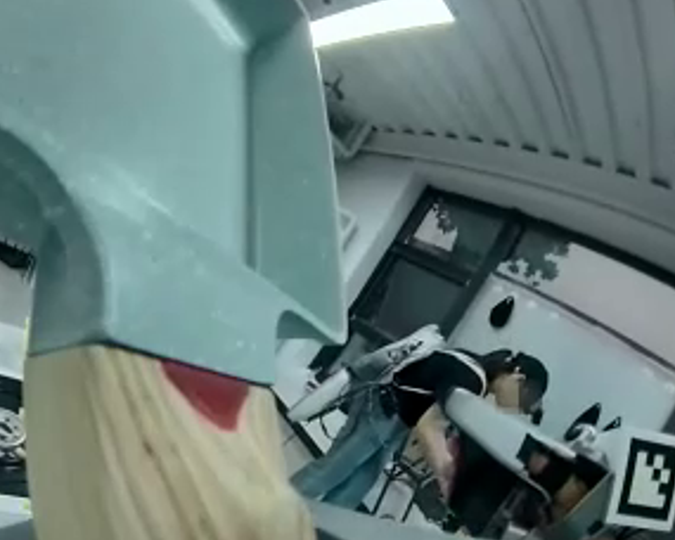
The nearer to the camera, of the point at <17, 311> and the point at <479, 259>, is the point at <17, 311>.
The point at <453, 211> has a depth from the camera of 357 centimetres.
Measured from the camera, the point at <415, 278> is 349 centimetres away.
